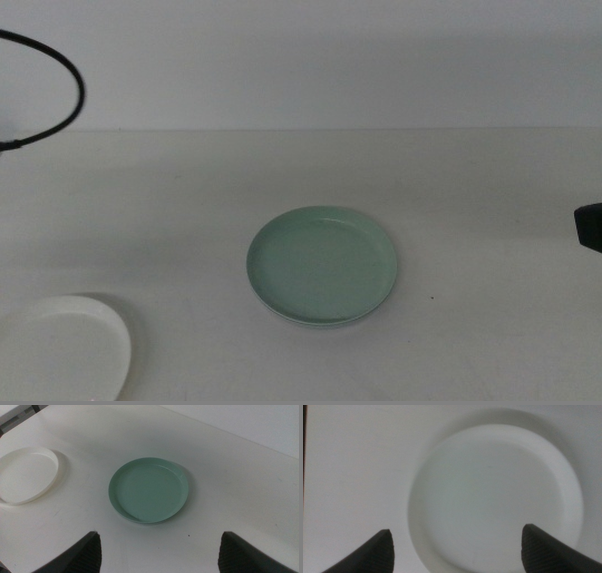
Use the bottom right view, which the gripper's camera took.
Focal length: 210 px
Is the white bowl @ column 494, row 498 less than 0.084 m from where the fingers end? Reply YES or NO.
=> NO
